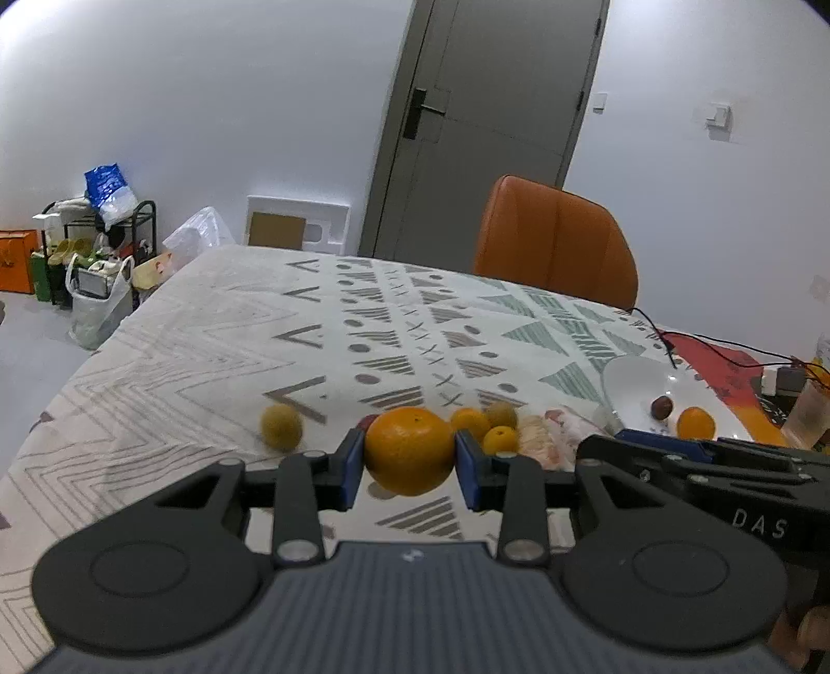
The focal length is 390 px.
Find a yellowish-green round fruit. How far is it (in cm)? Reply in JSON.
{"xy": [280, 426], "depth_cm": 21.4}
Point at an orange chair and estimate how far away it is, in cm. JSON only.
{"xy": [555, 240], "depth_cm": 84.2}
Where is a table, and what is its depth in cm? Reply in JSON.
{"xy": [208, 363], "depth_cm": 26.2}
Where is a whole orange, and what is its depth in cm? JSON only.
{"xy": [410, 449], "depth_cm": 13.2}
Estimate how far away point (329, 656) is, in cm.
3.7
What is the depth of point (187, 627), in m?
0.04
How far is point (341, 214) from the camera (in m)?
1.59
